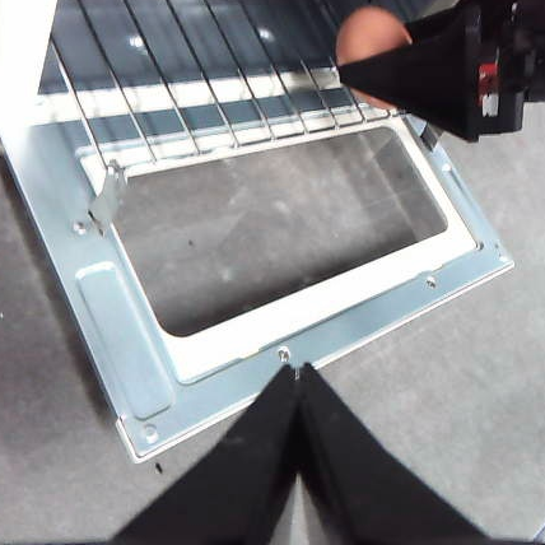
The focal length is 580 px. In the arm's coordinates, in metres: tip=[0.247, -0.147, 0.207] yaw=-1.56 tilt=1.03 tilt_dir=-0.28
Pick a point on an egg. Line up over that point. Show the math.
Egg: pixel (368, 36)
Spot straight below the gripper: (122, 519)
Error right in the picture ≈ 0.076 m
Error up in the picture ≈ 0.243 m
Picture right, in the arm's axes = (cos(yaw), sin(yaw)) = (cos(-1.56), sin(-1.56)) = (0.011, -1.000)
Picture up, in the arm's axes = (-sin(yaw), cos(yaw)) = (1.000, 0.011)
Move = error right × picture right + error up × picture up = 0.076 × (0.011, -1.000) + 0.243 × (1.000, 0.011) = (0.244, -0.073) m
Target = tip + move = (0.247, -0.147) + (0.244, -0.073) = (0.491, -0.220) m
Length of the move = √(0.244² + (-0.073)²) = 0.255 m
Lined up before moving (within 0.02 m)? 0.255 ≥ 0.02, so no
